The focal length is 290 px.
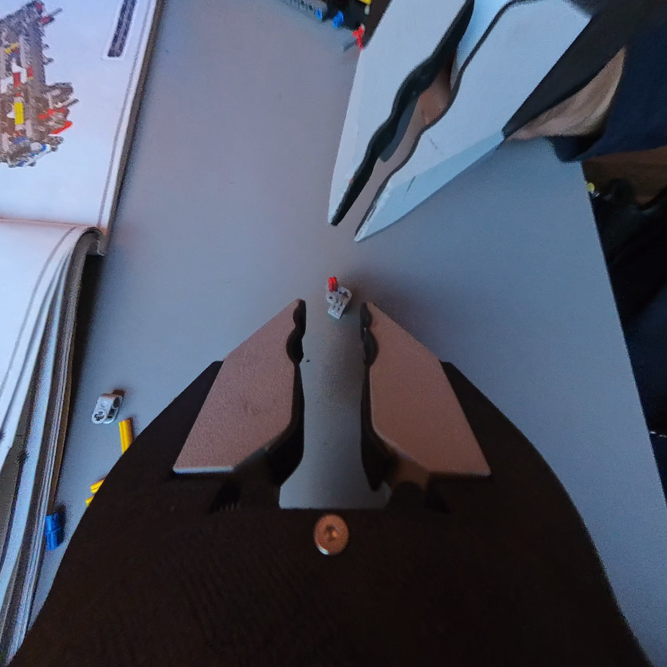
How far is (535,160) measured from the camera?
208 millimetres

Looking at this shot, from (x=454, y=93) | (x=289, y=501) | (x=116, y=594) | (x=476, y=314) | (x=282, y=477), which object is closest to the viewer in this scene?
(x=116, y=594)

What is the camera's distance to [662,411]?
0.205m

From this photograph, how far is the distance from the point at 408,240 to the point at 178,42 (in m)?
0.240

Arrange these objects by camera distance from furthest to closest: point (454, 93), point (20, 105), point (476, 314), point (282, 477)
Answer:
point (20, 105) > point (476, 314) > point (454, 93) > point (282, 477)

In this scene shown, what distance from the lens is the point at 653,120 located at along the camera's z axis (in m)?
0.184

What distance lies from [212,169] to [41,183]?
0.351 ft

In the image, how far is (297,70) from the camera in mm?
222

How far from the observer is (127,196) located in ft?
0.630

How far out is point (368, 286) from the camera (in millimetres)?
182

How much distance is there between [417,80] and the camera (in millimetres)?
113

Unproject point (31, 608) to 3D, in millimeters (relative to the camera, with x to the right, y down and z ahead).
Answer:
(-140, 128, 136)

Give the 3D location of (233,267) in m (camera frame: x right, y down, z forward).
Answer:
(-0.062, -0.041, 0.182)

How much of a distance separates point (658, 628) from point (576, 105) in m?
0.277

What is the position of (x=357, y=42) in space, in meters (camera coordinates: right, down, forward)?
(0.018, -0.216, 0.214)

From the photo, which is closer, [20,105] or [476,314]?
[476,314]

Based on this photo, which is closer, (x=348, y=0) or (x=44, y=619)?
(x=44, y=619)

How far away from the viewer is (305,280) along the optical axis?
182 millimetres

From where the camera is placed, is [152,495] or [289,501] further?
[289,501]

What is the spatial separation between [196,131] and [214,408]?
0.716 ft

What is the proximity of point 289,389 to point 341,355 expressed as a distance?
0.089m

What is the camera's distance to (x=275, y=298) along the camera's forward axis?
0.585 ft

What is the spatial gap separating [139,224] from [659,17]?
0.331m
